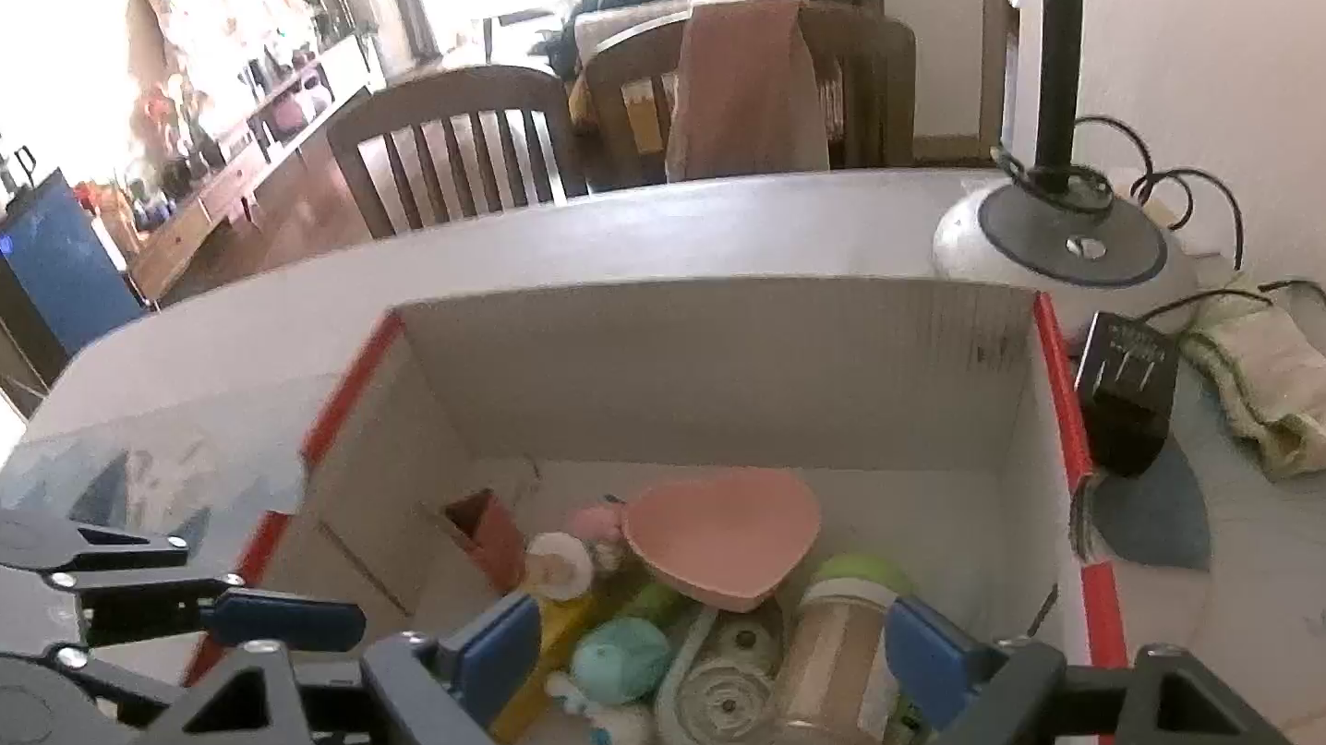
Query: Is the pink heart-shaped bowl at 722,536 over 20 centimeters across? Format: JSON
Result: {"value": false}
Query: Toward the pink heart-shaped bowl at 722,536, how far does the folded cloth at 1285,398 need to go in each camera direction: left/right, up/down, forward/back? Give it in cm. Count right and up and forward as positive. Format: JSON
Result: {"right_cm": -31.4, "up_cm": -6.0, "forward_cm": -3.0}
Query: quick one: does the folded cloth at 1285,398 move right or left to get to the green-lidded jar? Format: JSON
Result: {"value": "left"}
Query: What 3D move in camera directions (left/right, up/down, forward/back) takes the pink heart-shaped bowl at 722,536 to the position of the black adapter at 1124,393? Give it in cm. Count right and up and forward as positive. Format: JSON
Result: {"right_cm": 18.1, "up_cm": 5.7, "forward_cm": 1.5}
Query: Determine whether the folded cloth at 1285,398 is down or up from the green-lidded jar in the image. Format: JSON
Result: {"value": "up"}
